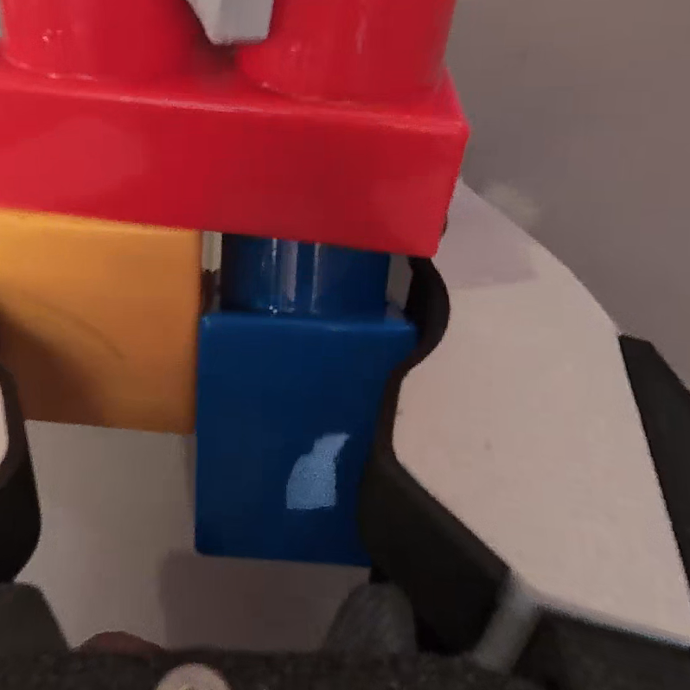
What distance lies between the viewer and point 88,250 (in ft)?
0.287

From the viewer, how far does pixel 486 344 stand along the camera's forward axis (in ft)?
0.304

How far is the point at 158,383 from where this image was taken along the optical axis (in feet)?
0.338

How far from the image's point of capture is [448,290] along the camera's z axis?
99mm

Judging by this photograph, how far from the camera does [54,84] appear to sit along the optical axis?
0.073m

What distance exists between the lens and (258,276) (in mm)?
95

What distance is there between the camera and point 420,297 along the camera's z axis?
4.27 inches

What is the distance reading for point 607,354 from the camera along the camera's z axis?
94mm

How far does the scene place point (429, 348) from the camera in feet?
0.306
